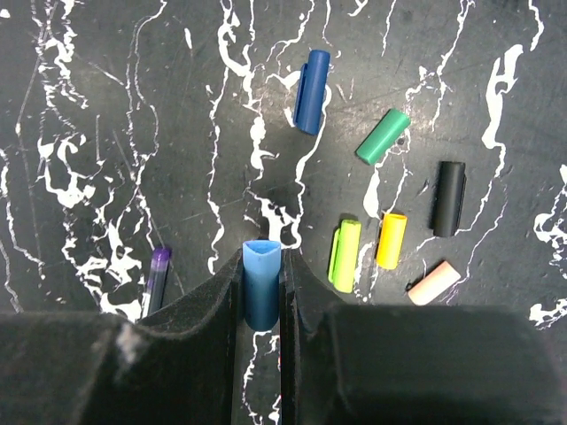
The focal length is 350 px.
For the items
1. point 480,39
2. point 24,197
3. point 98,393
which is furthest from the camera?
point 24,197

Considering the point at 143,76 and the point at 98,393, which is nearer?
the point at 98,393

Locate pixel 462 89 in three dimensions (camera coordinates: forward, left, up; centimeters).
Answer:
(18.3, -9.4, 6.7)

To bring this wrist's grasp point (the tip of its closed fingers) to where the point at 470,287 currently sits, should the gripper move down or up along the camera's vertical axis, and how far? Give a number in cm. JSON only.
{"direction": "down", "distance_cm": 2.7}

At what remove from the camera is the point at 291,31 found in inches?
7.14

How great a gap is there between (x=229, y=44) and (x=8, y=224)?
0.583ft

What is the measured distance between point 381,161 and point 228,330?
0.147m

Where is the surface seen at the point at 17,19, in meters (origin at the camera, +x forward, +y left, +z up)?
(0.188, 0.145, 0.107)

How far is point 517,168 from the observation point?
0.626 ft

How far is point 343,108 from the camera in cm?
18.9

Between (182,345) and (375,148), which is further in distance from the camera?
(375,148)

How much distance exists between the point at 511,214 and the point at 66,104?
26.3cm

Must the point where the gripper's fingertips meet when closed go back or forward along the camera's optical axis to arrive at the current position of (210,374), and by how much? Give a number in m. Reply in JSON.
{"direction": "back", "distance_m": 0.092}

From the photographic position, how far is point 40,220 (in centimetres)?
21.6

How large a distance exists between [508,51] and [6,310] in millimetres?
343

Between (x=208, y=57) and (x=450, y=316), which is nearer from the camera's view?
(x=450, y=316)

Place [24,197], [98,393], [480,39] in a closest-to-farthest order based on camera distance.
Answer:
[98,393] < [480,39] < [24,197]

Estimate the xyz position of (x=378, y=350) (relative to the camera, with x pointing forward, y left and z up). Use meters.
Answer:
(0.032, -0.009, -0.012)

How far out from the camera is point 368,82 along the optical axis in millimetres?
185

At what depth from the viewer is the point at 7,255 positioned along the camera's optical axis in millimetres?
224

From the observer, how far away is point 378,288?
213 millimetres

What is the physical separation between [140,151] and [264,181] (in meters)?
0.074

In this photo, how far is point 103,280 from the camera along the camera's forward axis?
224 mm

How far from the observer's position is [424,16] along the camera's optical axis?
176 mm

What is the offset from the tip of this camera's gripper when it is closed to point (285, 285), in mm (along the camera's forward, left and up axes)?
(-49, -9, -3)

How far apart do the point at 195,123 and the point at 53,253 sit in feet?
0.415

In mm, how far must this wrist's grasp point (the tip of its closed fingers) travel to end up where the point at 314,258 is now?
68
